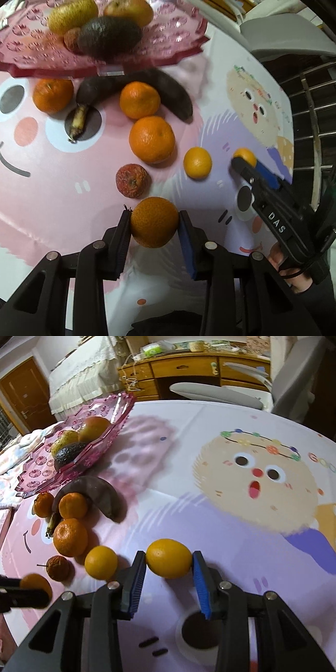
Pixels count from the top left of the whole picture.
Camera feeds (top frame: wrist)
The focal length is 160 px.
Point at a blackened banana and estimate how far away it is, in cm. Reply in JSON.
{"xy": [174, 96], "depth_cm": 16.0}
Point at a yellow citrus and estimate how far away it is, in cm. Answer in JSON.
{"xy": [198, 163], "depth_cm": 16.2}
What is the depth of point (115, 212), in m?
0.16
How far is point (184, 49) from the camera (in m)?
0.12
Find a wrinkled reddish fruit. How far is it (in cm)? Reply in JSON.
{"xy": [133, 180], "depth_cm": 14.1}
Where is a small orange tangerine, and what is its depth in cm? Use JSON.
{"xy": [154, 225], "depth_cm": 10.0}
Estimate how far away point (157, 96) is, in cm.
14.5
